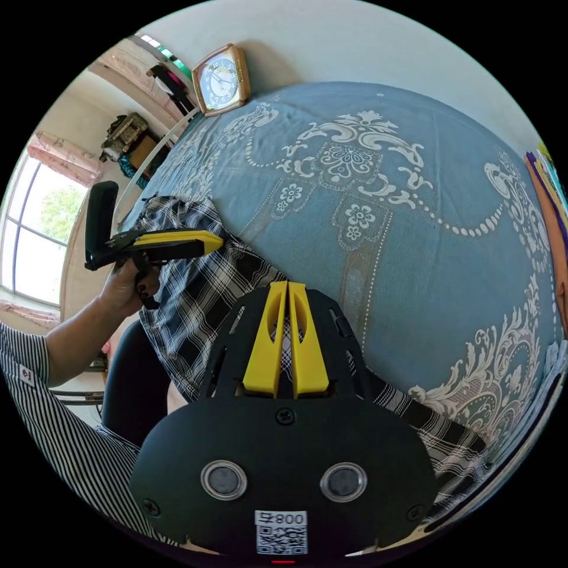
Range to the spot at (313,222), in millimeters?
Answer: 273 millimeters.
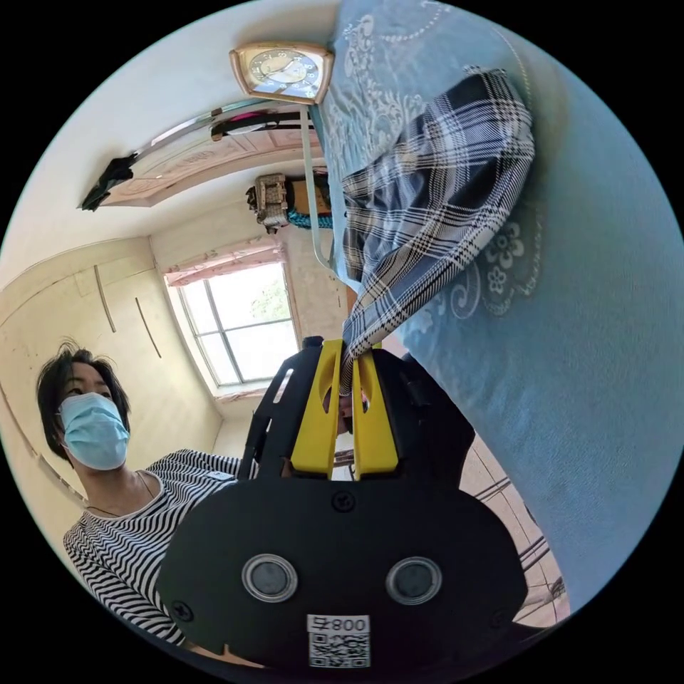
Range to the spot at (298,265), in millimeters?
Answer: 3459 millimeters.
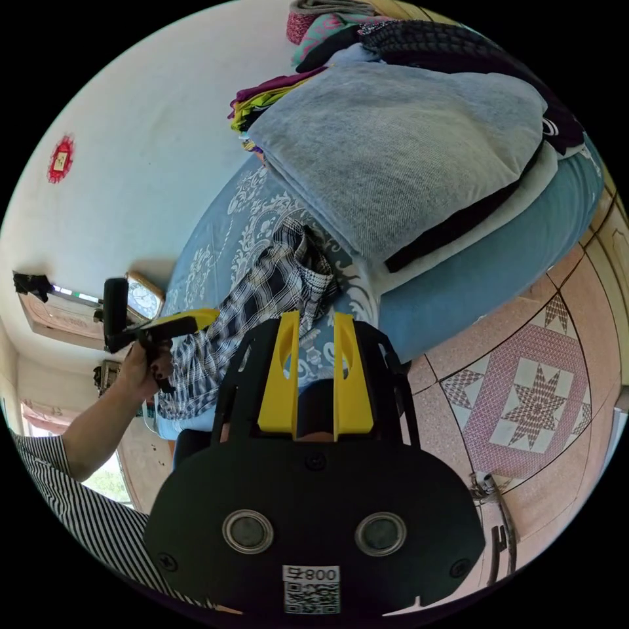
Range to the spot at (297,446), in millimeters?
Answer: 49 millimeters.
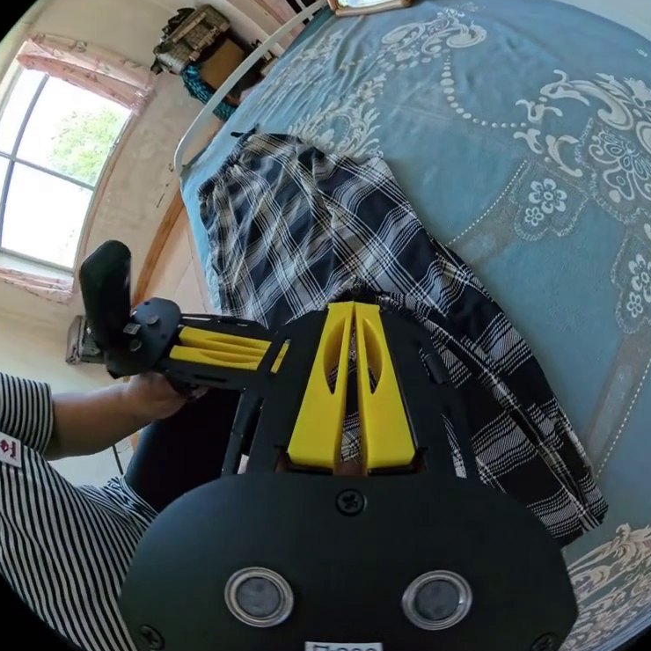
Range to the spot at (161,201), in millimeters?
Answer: 2928 millimeters.
